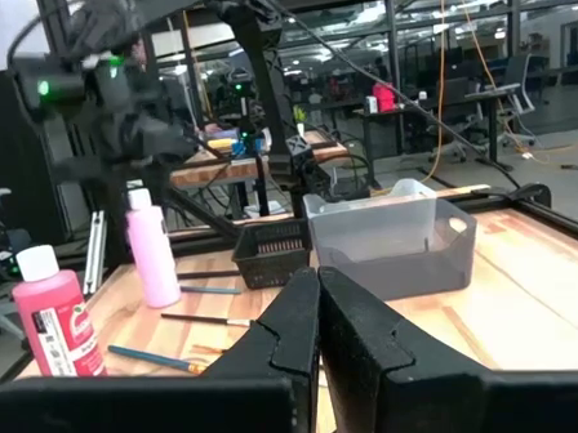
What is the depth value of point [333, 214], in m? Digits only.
0.59
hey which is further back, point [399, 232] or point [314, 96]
point [314, 96]
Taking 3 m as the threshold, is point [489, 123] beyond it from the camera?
yes
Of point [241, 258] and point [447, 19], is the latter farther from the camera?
yes
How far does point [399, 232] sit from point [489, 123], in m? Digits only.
4.16
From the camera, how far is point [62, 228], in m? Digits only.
3.56
